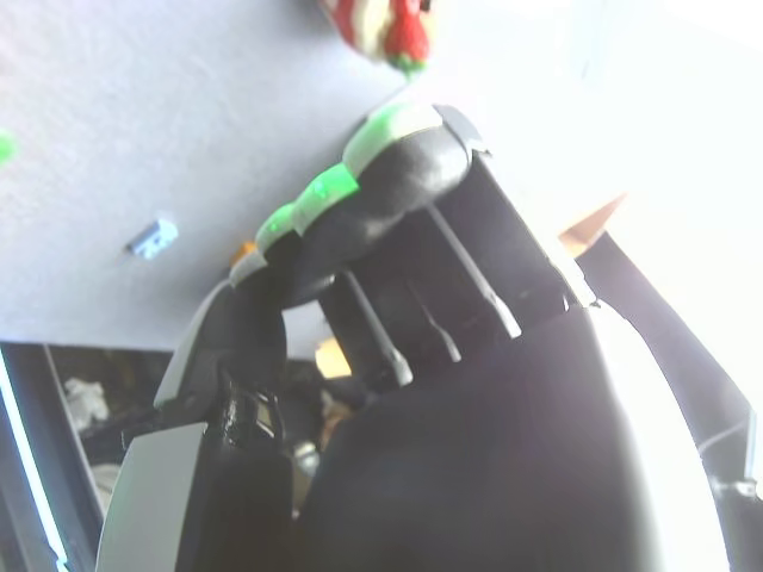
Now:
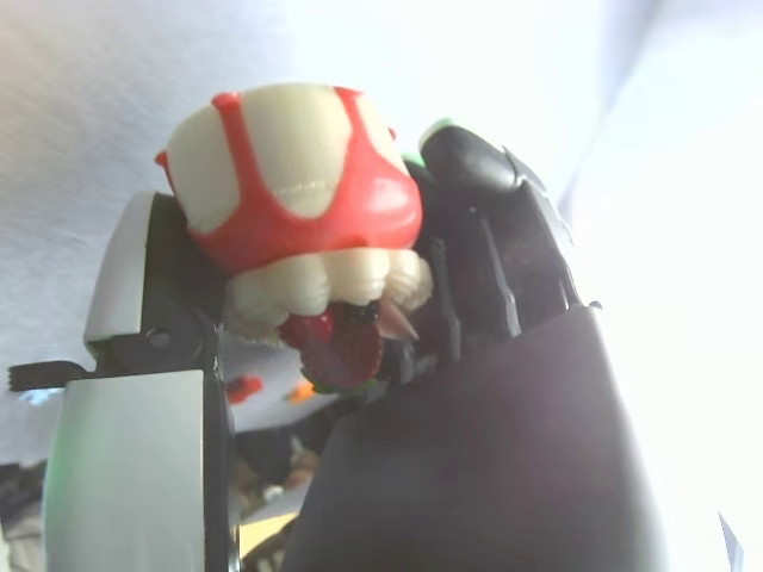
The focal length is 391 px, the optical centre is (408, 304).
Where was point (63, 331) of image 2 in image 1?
[176, 180]
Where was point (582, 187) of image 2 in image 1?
[593, 77]
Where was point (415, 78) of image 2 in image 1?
out of view
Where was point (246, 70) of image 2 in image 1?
out of view
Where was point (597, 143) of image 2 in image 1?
[605, 26]
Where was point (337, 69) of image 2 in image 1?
out of view
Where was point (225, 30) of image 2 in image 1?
out of view
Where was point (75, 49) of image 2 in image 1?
out of view
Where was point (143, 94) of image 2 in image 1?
out of view
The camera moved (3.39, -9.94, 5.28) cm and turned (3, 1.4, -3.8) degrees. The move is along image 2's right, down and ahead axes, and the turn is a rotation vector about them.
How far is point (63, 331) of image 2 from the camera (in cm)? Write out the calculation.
In image 1: (176, 180)
Lens distortion: small
Corrected for the turn = (176, 180) rotated by (-3, -1.4, 3.8) degrees = (175, 185)
Disparity in y = 185 - 331 = -146 px
Pixels from centre = 185 - 304 = -119 px
Depth = (focal length × move down - pixels from centre × move ahead) / disparity = (391 × (-9.94) - (-119) × 5.28) / (-146) = (-3886.54 - (-628.32)) / (-146) = -3258.22 / (-146) = 22.3 cm
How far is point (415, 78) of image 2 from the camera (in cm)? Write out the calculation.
In image 1: out of view, so can't triangulate
Depth ≈ 18.7 cm
